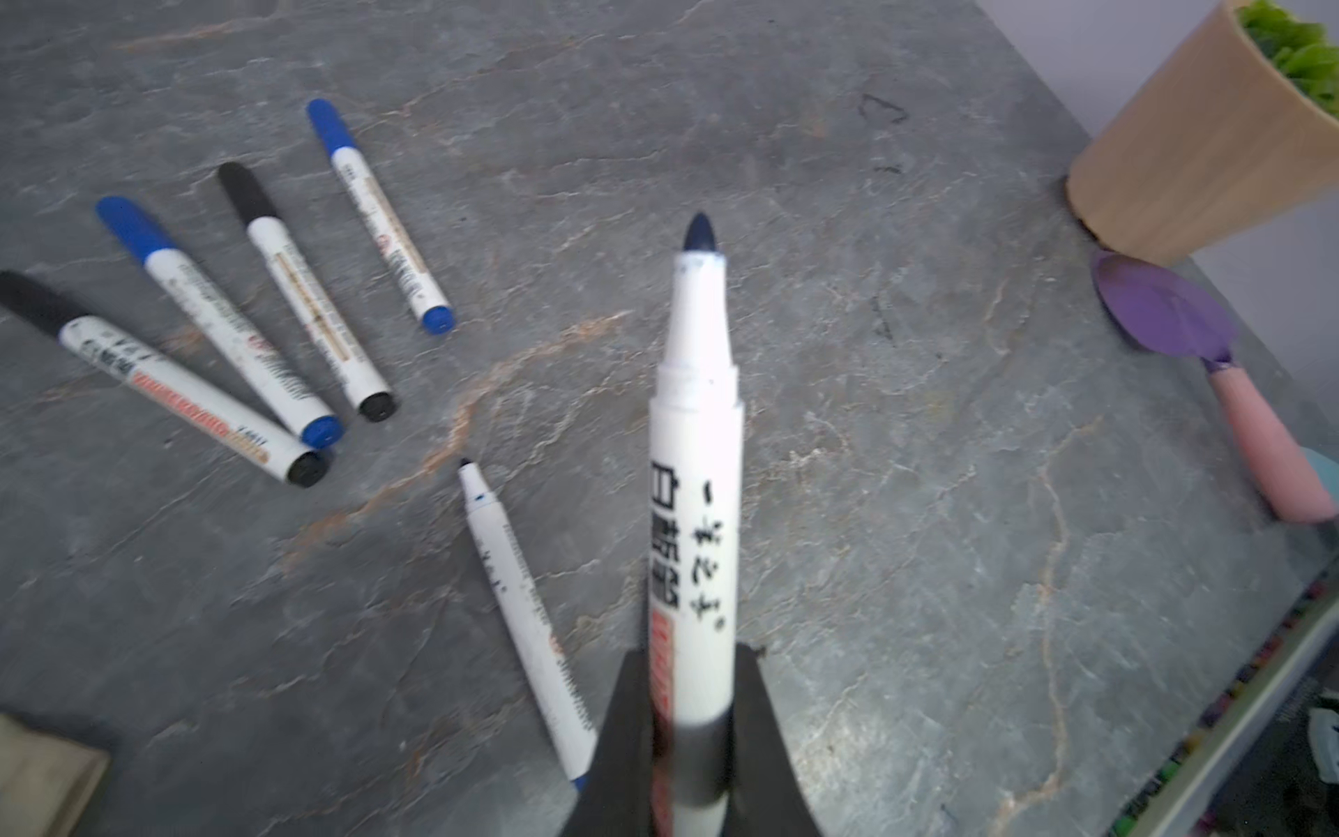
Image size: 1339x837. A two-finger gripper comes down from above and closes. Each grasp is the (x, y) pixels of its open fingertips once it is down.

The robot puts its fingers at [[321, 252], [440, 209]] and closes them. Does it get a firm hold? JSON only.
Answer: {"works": true}

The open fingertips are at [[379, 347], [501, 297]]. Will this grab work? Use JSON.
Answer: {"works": false, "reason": "off_balance"}

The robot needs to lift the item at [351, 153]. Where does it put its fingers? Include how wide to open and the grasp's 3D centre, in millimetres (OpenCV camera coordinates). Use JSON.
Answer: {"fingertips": [[340, 229], [414, 206]], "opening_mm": 35, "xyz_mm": [-148, -90, 233]}

